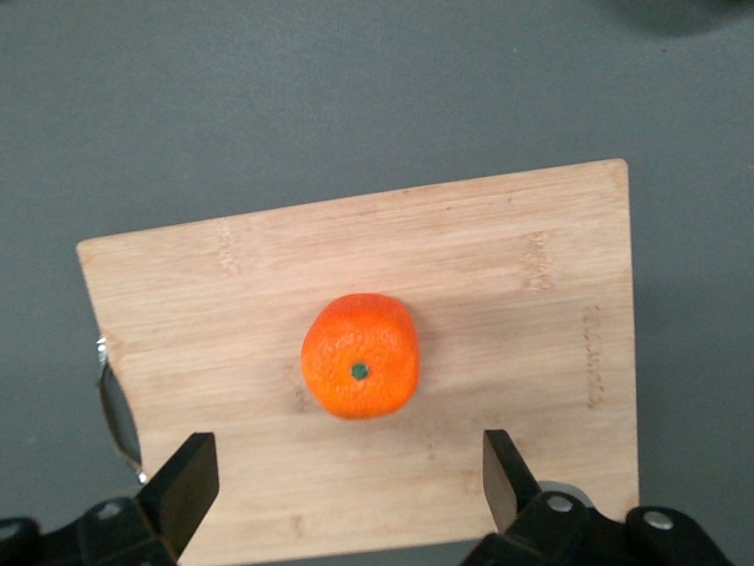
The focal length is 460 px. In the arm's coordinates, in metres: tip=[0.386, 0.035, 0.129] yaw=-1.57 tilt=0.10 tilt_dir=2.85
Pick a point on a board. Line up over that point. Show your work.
Board: pixel (507, 265)
Where the gripper would land: (363, 386)
Offset right in the image ≈ 0.084 m
Offset up in the image ≈ 0.053 m
Image right, in the arm's axes = (cos(yaw), sin(yaw)) = (cos(-1.57), sin(-1.57)) = (0.001, -1.000)
Image up, in the arm's axes = (-sin(yaw), cos(yaw)) = (1.000, 0.001)
Move = offset right * image right + offset up * image up = 0.084 * (0.001, -1.000) + 0.053 * (1.000, 0.001) = (0.053, -0.084) m
Target = tip + move = (0.386, 0.035) + (0.053, -0.084) = (0.439, -0.049) m
Distance to move = sqrt(0.053^2 + (-0.084)^2) = 0.099 m
Lined up to begin with (within 0.02 m)? 0.099 >= 0.02, so no
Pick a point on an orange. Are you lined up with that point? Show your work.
Orange: pixel (359, 348)
Where the gripper would land: (363, 386)
Offset right in the image ≈ -0.002 m
Offset up in the image ≈ 0.019 m
Image right, in the arm's axes = (cos(yaw), sin(yaw)) = (cos(-1.57), sin(-1.57)) = (0.001, -1.000)
Image up, in the arm's axes = (-sin(yaw), cos(yaw)) = (1.000, 0.001)
Move = offset right * image right + offset up * image up = -0.002 * (0.001, -1.000) + 0.019 * (1.000, 0.001) = (0.019, 0.002) m
Target = tip + move = (0.386, 0.035) + (0.019, 0.002) = (0.405, 0.037) m
Distance to move = sqrt(0.019^2 + 0.002^2) = 0.019 m
Lined up (within 0.02 m)? 0.019 < 0.02, so yes
